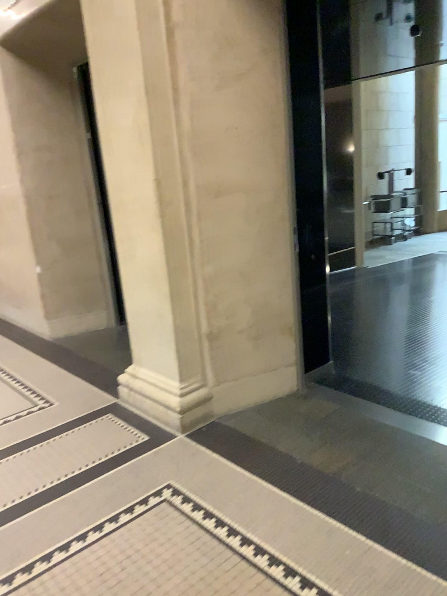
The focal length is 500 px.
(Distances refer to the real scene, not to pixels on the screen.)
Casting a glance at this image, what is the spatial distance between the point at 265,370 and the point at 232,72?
1807mm

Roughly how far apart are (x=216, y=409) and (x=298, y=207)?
137 cm

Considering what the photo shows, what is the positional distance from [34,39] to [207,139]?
2.34m

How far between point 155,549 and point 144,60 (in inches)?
92.2

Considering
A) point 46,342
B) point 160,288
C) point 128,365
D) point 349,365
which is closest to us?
point 160,288

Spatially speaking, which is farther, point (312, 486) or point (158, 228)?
point (158, 228)

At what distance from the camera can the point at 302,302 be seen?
10.7 feet

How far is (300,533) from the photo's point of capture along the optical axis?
207 centimetres

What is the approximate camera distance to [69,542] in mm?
2137

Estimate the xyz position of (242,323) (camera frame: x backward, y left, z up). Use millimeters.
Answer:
(-3098, -122, -200)

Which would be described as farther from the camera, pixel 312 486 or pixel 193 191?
pixel 193 191

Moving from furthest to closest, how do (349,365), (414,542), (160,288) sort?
1. (349,365)
2. (160,288)
3. (414,542)

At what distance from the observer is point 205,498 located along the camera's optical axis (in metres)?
2.34

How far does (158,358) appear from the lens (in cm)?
319

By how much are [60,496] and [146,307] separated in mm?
1166

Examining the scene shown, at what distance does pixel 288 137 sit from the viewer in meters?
2.99

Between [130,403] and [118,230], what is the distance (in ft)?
3.82

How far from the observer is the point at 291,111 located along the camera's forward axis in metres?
2.97

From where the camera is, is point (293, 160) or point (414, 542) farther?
point (293, 160)

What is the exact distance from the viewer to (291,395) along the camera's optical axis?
3.30m

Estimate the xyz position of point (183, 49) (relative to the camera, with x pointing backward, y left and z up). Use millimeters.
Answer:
(-2635, 204, 1284)

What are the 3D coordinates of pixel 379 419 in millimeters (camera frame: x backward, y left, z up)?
(-2908, -917, -746)

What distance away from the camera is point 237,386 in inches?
125
